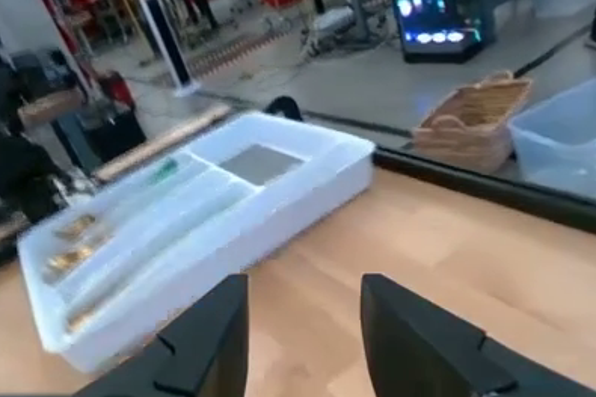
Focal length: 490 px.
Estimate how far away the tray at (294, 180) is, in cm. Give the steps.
Physical size ≈ 39.4 cm
Opposite edges: (34, 319), (335, 131)
Size in the image = √((335 − 34)² + (319 − 131)²) = 355 px
Depth = focal length × physical size / size in the image = 490 × 39.4 / 355 = 54.4 cm
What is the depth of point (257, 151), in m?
0.754
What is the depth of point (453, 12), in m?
3.069
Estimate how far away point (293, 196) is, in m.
0.512
